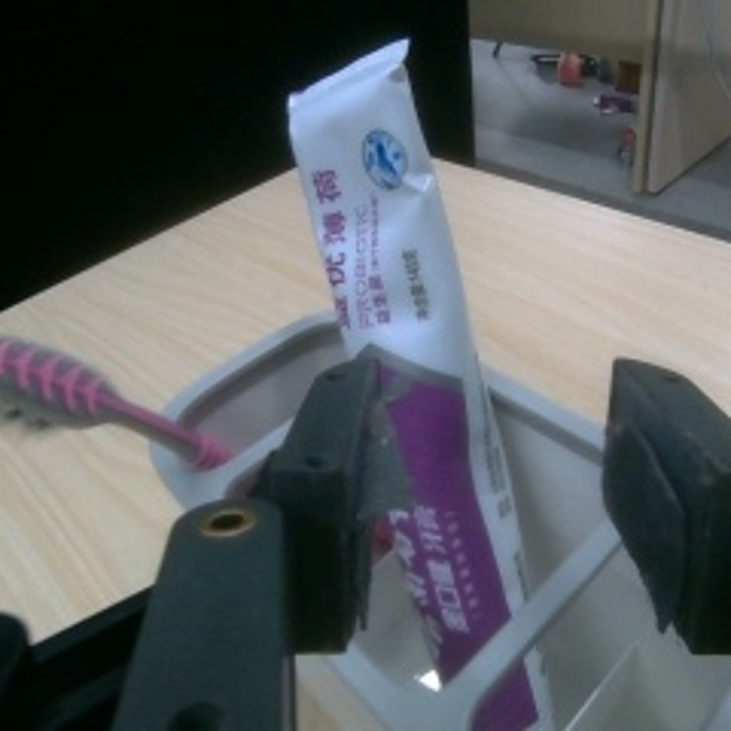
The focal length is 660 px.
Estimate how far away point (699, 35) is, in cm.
144.3
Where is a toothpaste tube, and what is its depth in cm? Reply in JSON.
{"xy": [379, 220], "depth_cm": 14.8}
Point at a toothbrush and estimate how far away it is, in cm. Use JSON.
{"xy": [19, 373], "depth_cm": 12.1}
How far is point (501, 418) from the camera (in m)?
0.173
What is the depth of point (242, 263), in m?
0.453
